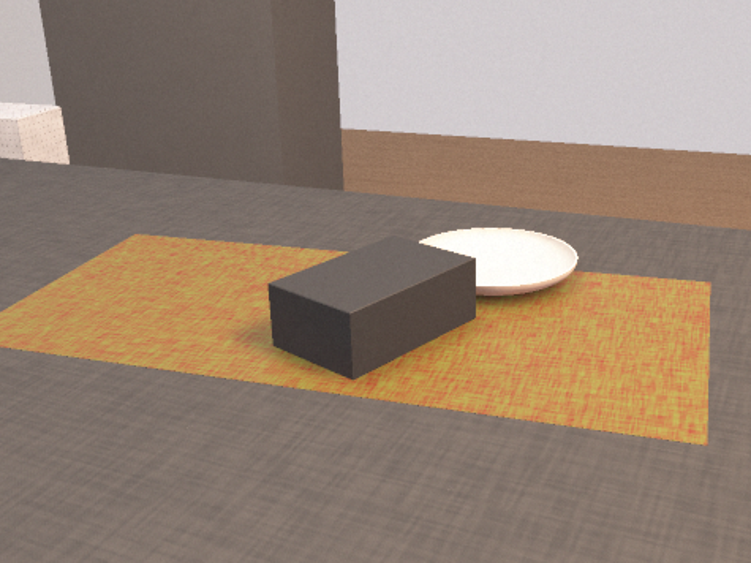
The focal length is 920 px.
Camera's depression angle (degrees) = 22
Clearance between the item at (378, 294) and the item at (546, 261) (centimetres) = 1
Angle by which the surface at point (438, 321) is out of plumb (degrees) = 0
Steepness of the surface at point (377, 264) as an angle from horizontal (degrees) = 0
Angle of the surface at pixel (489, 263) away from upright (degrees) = 90
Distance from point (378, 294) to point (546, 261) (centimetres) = 26
